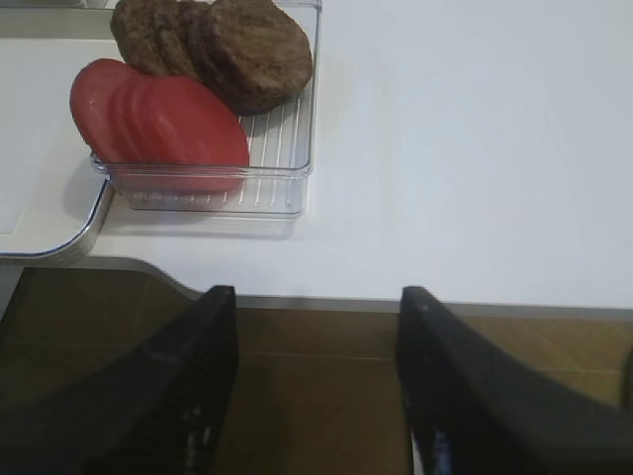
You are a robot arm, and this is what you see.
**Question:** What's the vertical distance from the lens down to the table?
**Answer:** 27 centimetres.

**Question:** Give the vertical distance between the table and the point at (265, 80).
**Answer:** 4 centimetres.

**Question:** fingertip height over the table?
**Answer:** 15 centimetres.

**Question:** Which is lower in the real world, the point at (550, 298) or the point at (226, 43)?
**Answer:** The point at (550, 298).

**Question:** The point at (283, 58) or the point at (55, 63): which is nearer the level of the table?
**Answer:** The point at (55, 63).

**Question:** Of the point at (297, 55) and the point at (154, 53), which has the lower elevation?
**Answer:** The point at (297, 55).

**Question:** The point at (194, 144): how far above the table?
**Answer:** 4 centimetres.

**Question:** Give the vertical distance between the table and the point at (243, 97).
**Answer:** 3 centimetres.

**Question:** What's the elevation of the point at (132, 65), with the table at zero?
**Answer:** 5 centimetres.

